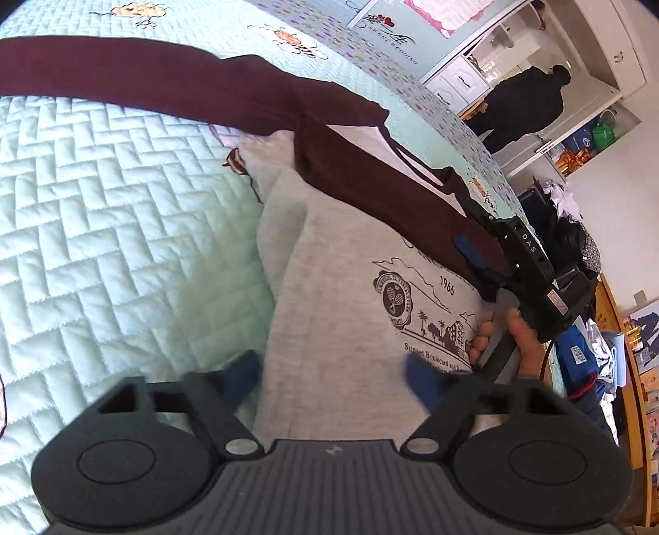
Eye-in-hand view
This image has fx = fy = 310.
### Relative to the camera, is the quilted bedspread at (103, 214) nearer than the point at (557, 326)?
yes

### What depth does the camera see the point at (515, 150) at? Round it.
It's about 236 centimetres away.

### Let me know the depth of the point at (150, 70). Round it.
21 centimetres, roughly.

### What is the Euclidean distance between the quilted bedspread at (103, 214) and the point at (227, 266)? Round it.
~9 centimetres

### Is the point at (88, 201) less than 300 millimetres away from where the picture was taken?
yes

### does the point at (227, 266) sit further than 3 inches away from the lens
yes

